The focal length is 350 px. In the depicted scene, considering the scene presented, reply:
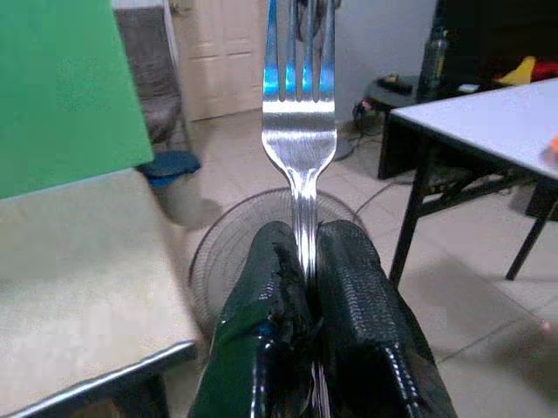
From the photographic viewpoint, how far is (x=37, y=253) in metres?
0.401

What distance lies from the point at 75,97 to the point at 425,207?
0.701 m

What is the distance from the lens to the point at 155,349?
28.9 centimetres

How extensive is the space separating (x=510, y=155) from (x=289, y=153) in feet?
1.686

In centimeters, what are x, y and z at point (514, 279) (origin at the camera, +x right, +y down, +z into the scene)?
(81.5, 25.2, 121.6)

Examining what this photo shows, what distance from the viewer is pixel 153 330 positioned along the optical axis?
304 millimetres

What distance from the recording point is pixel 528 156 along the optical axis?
501 millimetres

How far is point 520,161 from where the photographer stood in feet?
1.608

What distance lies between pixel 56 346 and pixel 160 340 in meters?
0.087

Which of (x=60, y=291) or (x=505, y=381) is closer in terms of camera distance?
(x=60, y=291)

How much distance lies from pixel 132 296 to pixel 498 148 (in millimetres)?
536

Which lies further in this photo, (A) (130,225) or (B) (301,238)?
(A) (130,225)

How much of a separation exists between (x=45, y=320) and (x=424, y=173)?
688 mm

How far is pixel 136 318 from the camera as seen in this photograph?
1.039 ft

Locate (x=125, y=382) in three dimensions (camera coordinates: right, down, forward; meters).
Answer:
(-0.120, 0.138, 0.275)

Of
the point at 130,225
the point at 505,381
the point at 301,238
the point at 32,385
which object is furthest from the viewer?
the point at 505,381

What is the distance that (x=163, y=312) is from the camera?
32.1 cm

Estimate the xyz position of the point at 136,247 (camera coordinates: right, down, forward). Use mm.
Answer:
(-164, 48, 403)

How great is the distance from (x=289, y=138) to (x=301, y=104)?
1.3cm

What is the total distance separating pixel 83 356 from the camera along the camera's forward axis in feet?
0.937

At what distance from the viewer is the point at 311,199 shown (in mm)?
110

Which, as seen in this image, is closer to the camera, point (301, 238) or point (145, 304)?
point (301, 238)

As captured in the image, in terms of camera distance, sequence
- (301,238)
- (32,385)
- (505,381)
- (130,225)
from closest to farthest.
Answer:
(301,238) → (32,385) → (130,225) → (505,381)
